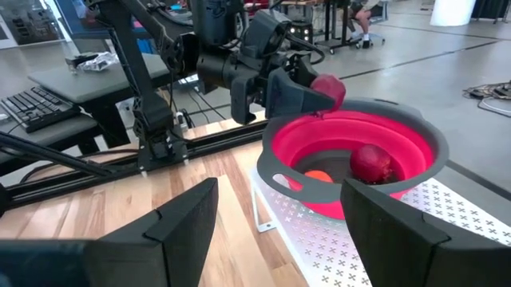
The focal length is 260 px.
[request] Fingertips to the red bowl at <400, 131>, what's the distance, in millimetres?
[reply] about 294 millimetres
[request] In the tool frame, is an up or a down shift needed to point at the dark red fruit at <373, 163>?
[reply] down
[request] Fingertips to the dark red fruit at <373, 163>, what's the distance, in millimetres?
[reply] about 263 millimetres
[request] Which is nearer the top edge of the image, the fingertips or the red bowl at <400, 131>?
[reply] the red bowl at <400, 131>
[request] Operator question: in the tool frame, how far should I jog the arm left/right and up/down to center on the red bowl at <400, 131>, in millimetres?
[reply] right by 180 millimetres, down by 48 millimetres
